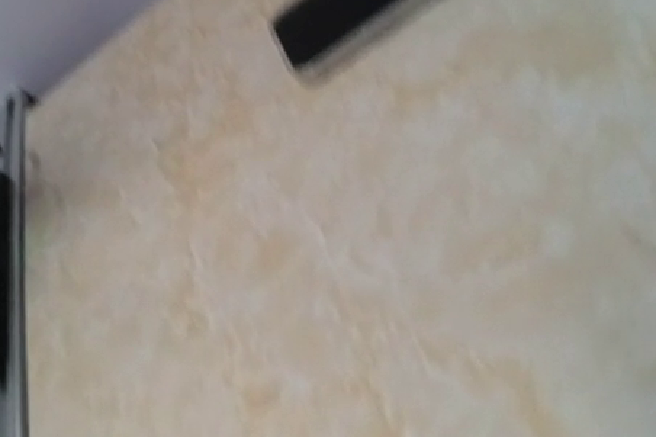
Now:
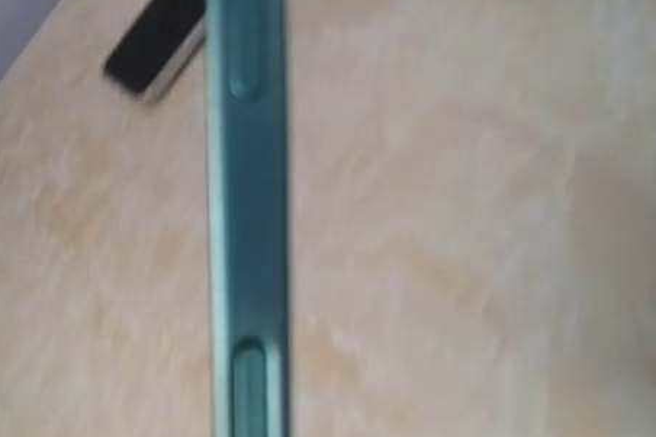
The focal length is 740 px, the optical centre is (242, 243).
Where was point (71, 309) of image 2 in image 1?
[160, 274]
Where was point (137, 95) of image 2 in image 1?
[294, 65]
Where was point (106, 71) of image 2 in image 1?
[274, 24]
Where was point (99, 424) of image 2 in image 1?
[146, 408]
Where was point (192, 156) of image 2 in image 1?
[330, 160]
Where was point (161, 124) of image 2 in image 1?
[312, 109]
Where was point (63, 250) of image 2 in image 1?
[172, 204]
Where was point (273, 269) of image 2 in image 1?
moved
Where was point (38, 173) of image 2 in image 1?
[175, 108]
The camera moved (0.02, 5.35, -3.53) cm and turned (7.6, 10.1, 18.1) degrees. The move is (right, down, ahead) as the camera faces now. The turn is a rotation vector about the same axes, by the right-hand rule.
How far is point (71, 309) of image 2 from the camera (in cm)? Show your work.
Same point in image 1: (160, 274)
Lens distortion: small
With the camera's turn undone = (160, 274) rotated by (-7.6, -10.1, -18.1) degrees = (54, 421)
Shift in y = 421 - 309 = 112 px
Pixels from centre = 421 - 243 = 178 px
Depth = (focal length * move down - pixels from centre * move ahead) / shift = (740 * 5.35 - 178 * (-3.53)) / 112 = (3959 - (-628.34)) / 112 = 4587.34 / 112 = 41.0 cm
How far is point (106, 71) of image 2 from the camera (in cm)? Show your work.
Same point in image 1: (274, 24)
Lens distortion: small
With the camera's turn undone = (274, 24) rotated by (-7.6, -10.1, -18.1) degrees = (92, 145)
Shift in y = 145 - 71 = 74 px
Pixels from centre = 145 - 243 = -98 px
Depth = (focal length * move down - pixels from centre * move ahead) / shift = (740 * 5.35 - (-98) * (-3.53)) / 74 = (3959 - 345.94) / 74 = 3613.06 / 74 = 48.8 cm
